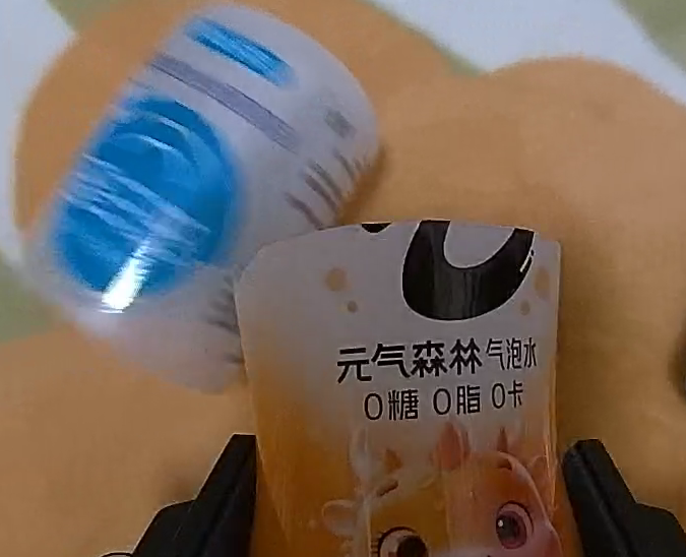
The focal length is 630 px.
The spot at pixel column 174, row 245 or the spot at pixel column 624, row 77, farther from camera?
spot at pixel column 624, row 77
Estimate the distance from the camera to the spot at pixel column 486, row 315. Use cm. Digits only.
8.4
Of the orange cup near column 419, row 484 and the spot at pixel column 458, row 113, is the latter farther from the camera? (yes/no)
yes
